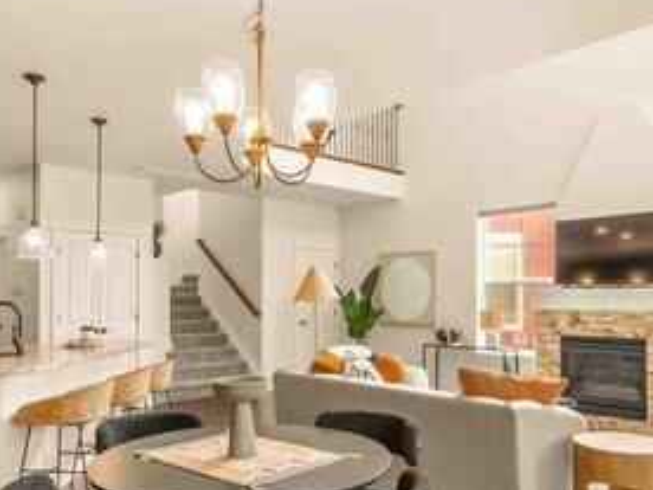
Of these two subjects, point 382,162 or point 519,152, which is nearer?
point 519,152

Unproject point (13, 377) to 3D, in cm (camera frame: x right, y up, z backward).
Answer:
(-194, -83, -392)

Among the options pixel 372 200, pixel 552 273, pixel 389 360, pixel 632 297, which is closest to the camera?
pixel 389 360

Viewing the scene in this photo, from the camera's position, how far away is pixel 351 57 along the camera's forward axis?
12.7 ft

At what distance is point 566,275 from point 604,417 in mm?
1498

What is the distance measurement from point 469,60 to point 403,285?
5053 mm

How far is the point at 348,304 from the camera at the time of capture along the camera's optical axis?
8479 mm

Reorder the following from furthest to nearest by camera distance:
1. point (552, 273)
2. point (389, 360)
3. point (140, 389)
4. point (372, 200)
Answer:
point (372, 200), point (552, 273), point (389, 360), point (140, 389)

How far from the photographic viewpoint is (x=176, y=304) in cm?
940

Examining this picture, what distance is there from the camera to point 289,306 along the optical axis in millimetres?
8680

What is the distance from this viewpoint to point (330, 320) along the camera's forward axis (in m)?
9.06

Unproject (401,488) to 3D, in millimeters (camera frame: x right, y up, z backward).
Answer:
(238, -786, -2027)

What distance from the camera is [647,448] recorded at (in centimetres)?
320

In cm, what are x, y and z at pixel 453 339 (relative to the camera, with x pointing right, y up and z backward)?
(156, -119, -794)

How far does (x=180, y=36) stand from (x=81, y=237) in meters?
3.90

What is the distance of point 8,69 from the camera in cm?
399

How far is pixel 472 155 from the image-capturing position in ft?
26.4

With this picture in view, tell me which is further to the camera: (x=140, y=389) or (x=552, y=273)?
(x=552, y=273)

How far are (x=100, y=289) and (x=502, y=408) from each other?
498 cm

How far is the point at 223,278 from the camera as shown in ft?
30.1

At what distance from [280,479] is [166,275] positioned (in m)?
6.29

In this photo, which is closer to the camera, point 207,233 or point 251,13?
point 251,13

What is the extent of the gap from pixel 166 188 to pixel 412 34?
504 centimetres
